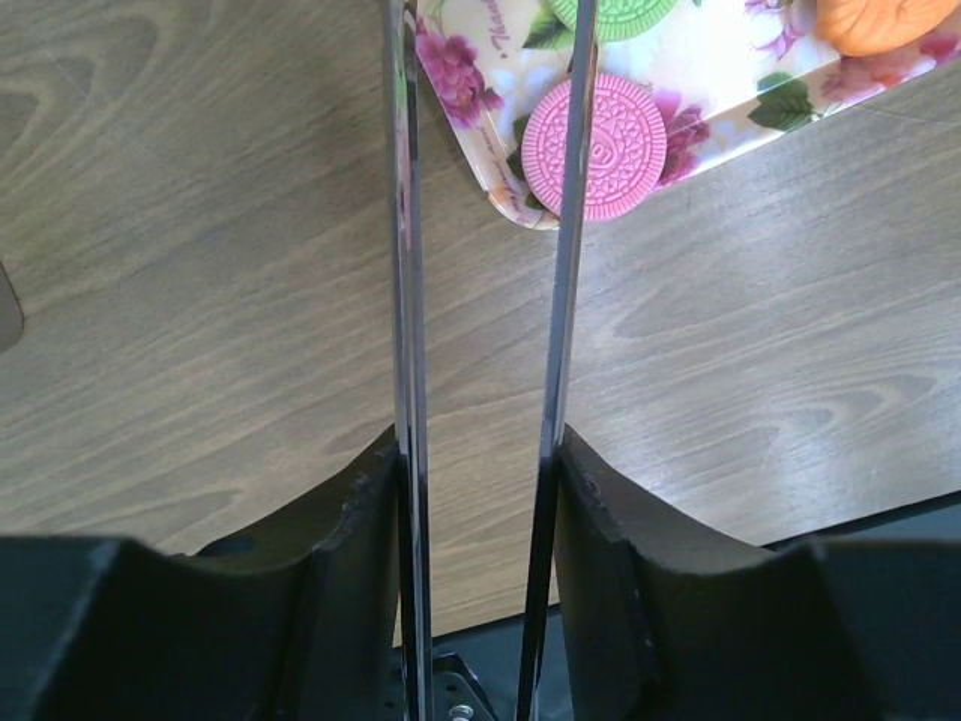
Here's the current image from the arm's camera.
> left/right distance from the fingertips to the floral tray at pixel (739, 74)
(in mm)
83mm to the right.
> Within 30mm, is the end effector aimed at the pink cookie? Return a boolean.
False
